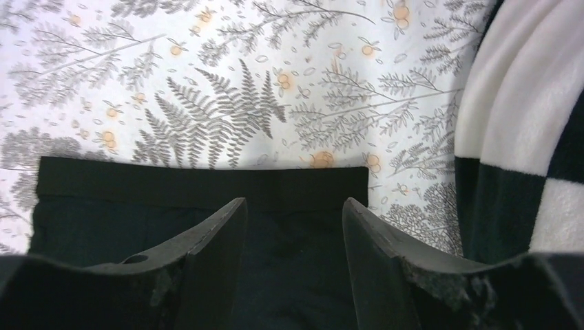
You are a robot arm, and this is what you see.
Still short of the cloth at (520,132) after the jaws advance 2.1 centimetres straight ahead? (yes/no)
Yes.
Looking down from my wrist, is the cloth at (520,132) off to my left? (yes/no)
No.
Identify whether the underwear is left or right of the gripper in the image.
Left.
